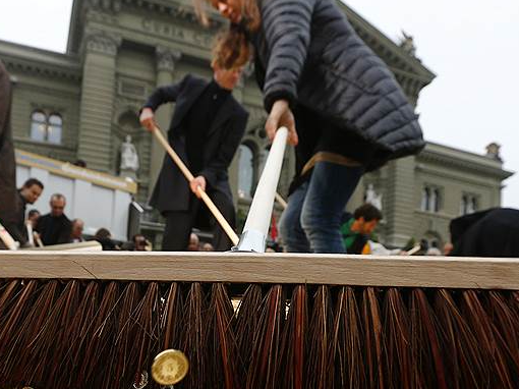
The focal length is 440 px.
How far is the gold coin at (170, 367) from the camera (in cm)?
24.2
